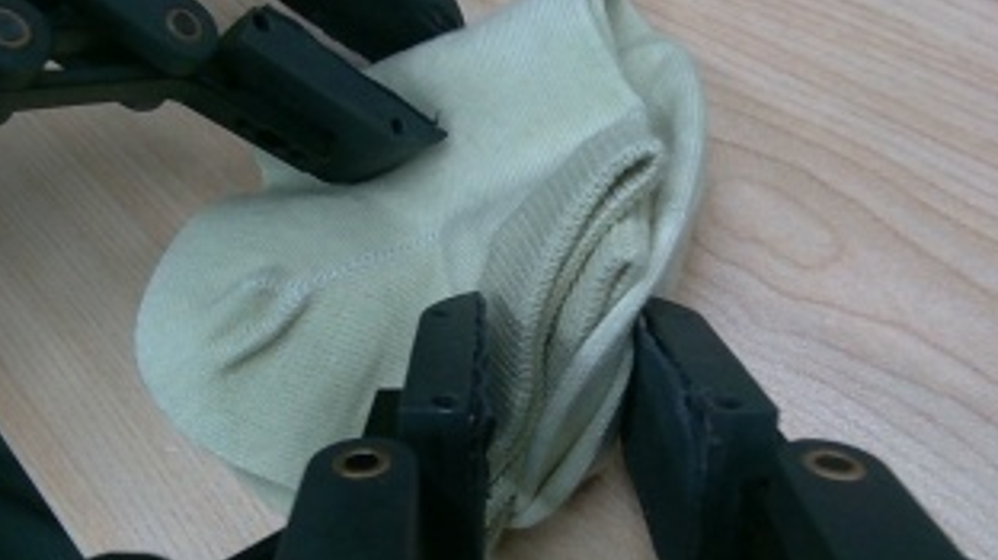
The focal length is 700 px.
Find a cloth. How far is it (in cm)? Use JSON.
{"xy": [535, 216], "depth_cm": 9.6}
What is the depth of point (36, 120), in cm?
18.1
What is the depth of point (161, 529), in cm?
13.3
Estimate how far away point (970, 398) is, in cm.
10.6
